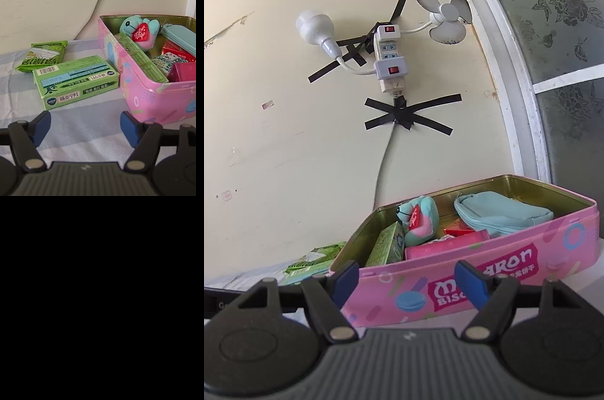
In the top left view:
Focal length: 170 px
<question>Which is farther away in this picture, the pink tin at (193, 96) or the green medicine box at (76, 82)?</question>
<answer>The farther one is the green medicine box.</answer>
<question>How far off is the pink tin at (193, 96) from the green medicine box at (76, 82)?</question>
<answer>~165 mm</answer>
